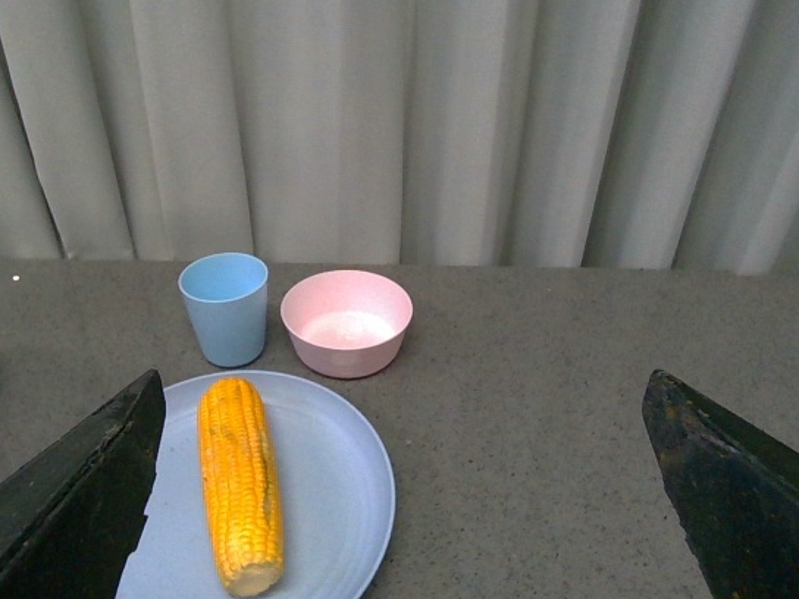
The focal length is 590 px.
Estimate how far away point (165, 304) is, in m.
0.613
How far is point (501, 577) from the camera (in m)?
0.361
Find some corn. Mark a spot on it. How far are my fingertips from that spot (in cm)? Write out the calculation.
Where the fingertips would meet: at (390, 385), depth ≈ 10.0 cm
Corn: at (237, 455), depth ≈ 38.6 cm
Forward = object depth - fingertip depth = 38.6 - 10.0 = 28.6 cm
Right of the fingertips ≈ -7.9 cm
Down from the fingertips ≈ 11.1 cm
Distance = √(forward² + right² + down²) = √(28.6² + (-7.9)² + 11.1²) = 31.7 cm
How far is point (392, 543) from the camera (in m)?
0.381
